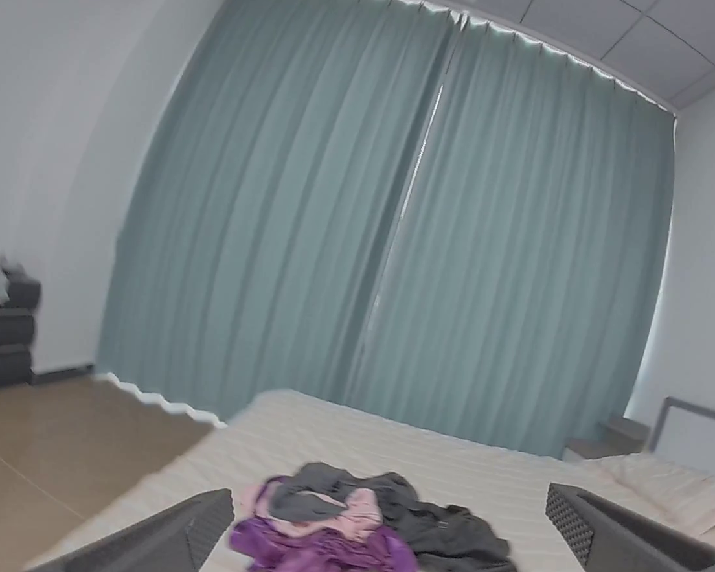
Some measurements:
Operator: Is point (508, 333) less than 1 m from the camera? Return a boolean.
Robot: false
Operator: How far off is point (526, 330) from whoever took this picture? Measure in metres. Answer in a sentence.
Robot: It's roughly 1.68 m from the lens.
Operator: Depth estimate for point (267, 315), please. Measure in metres. Tell me briefly.
Robot: Looks like 1.77 m.
Operator: Range to point (593, 451)? Measure in metres. Answer in a sentence.
Robot: The depth is 1.47 m.
Operator: What's the camera depth reading for point (504, 440)? Measure in metres. Answer in a sentence.
Robot: The camera is 1.63 m from point (504, 440).
Operator: Depth of point (670, 330) from the viewer? Measure in metres. Tell me briefly.
Robot: Maybe 1.45 m.
Operator: What is the depth value of point (556, 450)? Measure in metres. Answer in a sentence.
Robot: It's 1.64 m away.
